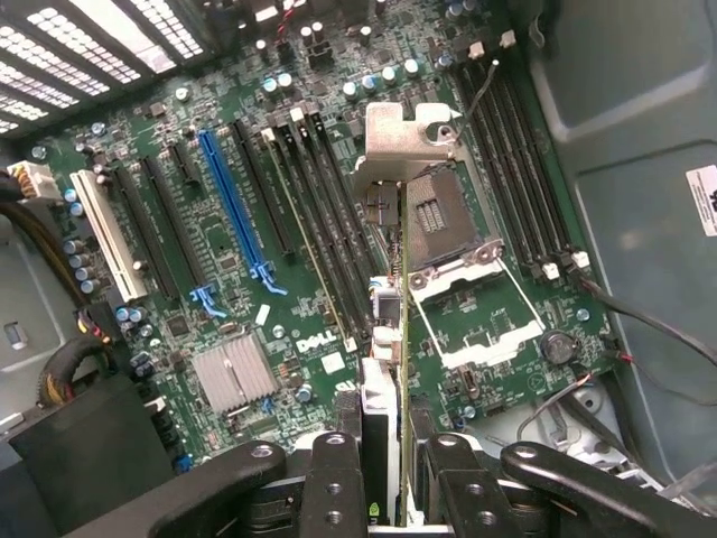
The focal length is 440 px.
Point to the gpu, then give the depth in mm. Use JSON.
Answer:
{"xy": [381, 410], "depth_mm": 134}

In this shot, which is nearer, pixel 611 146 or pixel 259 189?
pixel 611 146

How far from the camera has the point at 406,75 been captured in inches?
11.04

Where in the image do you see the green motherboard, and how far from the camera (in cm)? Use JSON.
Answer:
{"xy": [224, 224], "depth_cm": 28.8}

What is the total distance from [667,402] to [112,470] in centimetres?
32.5

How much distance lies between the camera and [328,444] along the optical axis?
10.5 centimetres

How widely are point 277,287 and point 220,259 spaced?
0.042 meters

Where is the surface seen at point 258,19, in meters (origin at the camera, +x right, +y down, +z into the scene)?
(-0.059, -0.153, 0.263)

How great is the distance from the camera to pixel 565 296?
0.972 ft

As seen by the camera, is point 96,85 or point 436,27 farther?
point 436,27

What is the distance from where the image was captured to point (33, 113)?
0.260 metres

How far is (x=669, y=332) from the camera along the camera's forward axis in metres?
0.218

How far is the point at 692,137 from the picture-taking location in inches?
7.20

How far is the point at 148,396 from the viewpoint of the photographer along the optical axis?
11.51 inches

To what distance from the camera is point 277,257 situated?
0.290 m

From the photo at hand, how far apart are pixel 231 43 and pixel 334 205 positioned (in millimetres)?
121

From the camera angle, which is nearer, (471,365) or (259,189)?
(259,189)

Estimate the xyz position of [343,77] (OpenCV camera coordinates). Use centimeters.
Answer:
(-0.9, -12.6, 28.1)

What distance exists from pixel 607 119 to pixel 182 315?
27.9 centimetres

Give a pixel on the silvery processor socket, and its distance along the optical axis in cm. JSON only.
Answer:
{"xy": [439, 213], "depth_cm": 28.8}
